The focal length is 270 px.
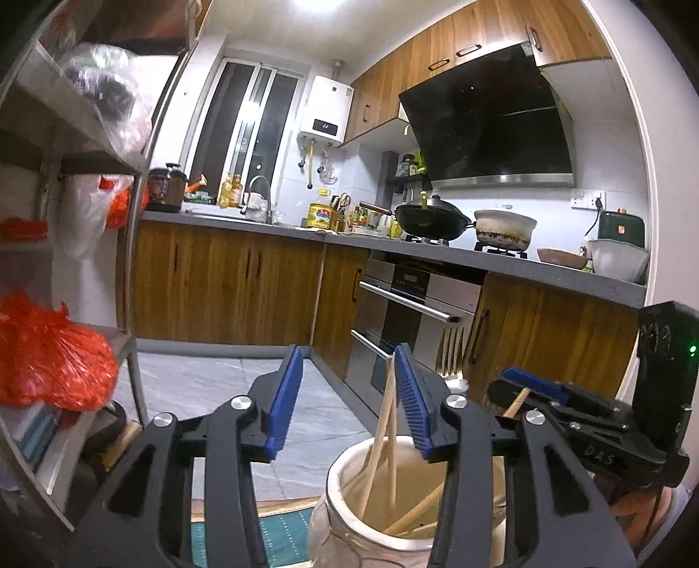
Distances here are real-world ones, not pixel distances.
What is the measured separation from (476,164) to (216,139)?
1.849 metres

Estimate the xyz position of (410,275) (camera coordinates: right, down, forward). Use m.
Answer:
(0.219, -0.040, 0.899)

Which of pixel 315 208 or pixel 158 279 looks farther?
pixel 315 208

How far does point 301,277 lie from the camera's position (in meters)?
1.543

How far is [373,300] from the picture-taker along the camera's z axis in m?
1.092

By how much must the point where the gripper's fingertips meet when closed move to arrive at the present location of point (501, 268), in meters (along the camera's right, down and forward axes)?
(0.369, -0.079, 0.431)

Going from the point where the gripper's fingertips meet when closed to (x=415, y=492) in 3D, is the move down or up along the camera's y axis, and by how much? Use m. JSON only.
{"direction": "down", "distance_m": 0.098}

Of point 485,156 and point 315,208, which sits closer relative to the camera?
point 485,156

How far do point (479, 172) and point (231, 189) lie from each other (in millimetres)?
1652

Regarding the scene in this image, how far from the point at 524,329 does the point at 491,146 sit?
950 mm

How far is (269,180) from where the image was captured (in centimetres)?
197.0

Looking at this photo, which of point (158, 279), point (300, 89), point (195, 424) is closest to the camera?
point (195, 424)

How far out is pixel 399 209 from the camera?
118.9cm

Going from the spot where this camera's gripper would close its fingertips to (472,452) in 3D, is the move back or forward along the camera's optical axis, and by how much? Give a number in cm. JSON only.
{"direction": "back", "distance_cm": 7.3}

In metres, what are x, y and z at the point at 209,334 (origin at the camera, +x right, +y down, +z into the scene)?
(-0.765, 0.270, 1.359)

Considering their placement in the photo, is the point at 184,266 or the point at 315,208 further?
the point at 315,208

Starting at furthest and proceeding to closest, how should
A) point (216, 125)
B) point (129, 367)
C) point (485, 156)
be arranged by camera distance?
point (216, 125) > point (485, 156) > point (129, 367)

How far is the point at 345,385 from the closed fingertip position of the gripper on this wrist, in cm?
119.5

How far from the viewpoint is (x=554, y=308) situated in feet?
1.480

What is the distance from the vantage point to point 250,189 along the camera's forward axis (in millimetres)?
1801

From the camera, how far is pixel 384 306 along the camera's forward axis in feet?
3.348

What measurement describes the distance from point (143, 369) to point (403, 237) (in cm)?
172.1

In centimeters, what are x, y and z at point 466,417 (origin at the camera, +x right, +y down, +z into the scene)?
(3.8, 4.1, 7.1)

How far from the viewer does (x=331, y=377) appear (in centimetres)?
138.7

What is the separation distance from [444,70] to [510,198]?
73.0cm

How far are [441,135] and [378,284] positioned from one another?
2.966 feet

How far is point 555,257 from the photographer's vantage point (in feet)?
1.821
